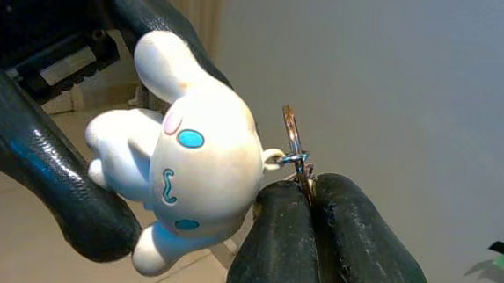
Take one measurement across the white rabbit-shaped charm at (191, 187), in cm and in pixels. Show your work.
Actual size ≈ 4.9 cm
Edges: (115, 110), (235, 231)
Apparent size = √((235 − 115)² + (231 − 110)²) = 170 px
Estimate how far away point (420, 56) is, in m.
0.46
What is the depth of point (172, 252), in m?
0.09
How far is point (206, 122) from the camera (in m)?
0.08
